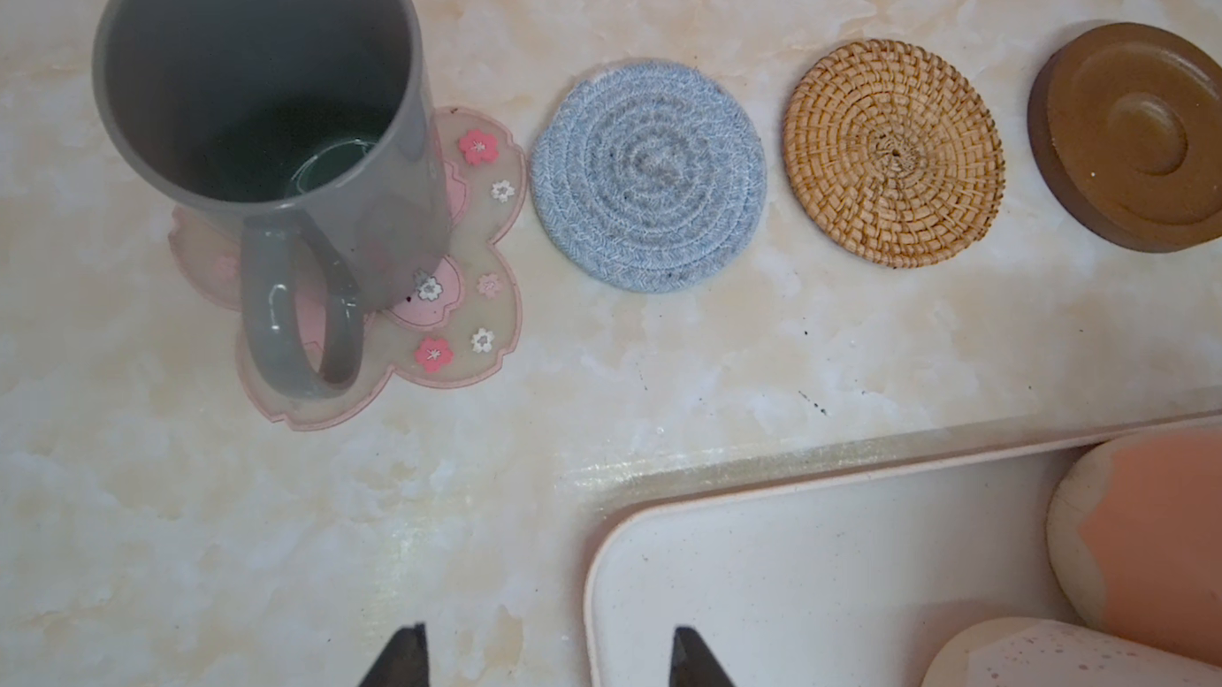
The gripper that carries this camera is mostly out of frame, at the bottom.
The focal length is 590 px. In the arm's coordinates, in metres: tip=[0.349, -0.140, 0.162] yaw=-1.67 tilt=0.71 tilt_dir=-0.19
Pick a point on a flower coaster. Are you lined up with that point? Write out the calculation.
Flower coaster: at (446, 310)
Where the gripper would land if it went straight down: (521, 542)
Gap right in the picture ≈ -0.034 m
Gap up in the picture ≈ 0.089 m
Picture right, in the arm's axes = (cos(yaw), sin(yaw)) = (cos(-1.67), sin(-1.67)) = (-0.099, -0.995)
Picture up, in the arm's axes = (-sin(yaw), cos(yaw)) = (0.995, -0.099)
Move = gap right × picture right + gap up × picture up = -0.034 × (-0.099, -0.995) + 0.089 × (0.995, -0.099) = (0.092, 0.025) m
Target = tip + move = (0.349, -0.140) + (0.092, 0.025) = (0.441, -0.115) m
Length of the move = √(0.092² + 0.025²) = 0.095 m
Lined up (within 0.02 m)? 0.095 ≥ 0.02, so no
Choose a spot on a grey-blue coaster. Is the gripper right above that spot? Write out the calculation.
Grey-blue coaster: at (649, 173)
Where the gripper would land if it went straight down: (521, 542)
Gap right in the picture ≈ 0.056 m
Gap up in the picture ≈ 0.149 m
Picture right, in the arm's axes = (cos(yaw), sin(yaw)) = (cos(-1.67), sin(-1.67)) = (-0.099, -0.995)
Picture up, in the arm's axes = (-sin(yaw), cos(yaw)) = (0.995, -0.099)
Move = gap right × picture right + gap up × picture up = 0.056 × (-0.099, -0.995) + 0.149 × (0.995, -0.099) = (0.143, -0.070) m
Target = tip + move = (0.349, -0.140) + (0.143, -0.070) = (0.492, -0.210) m
Length of the move = √(0.143² + (-0.070)²) = 0.159 m
Lined up (within 0.02 m)? 0.159 ≥ 0.02, so no
